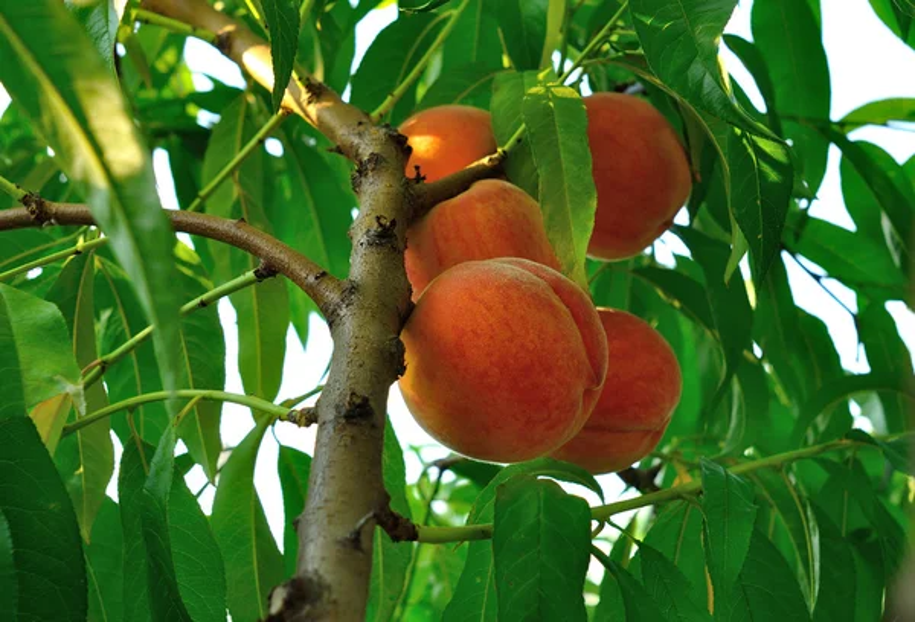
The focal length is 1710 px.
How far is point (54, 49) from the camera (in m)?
0.412
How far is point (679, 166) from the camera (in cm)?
70.6
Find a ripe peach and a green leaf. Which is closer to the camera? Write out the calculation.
Ripe peach: at (504, 359), depth ≈ 53.9 cm
Green leaf: at (234, 261), depth ≈ 77.7 cm
Depths: 53.9 < 77.7
Answer: ripe peach
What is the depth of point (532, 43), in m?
0.700
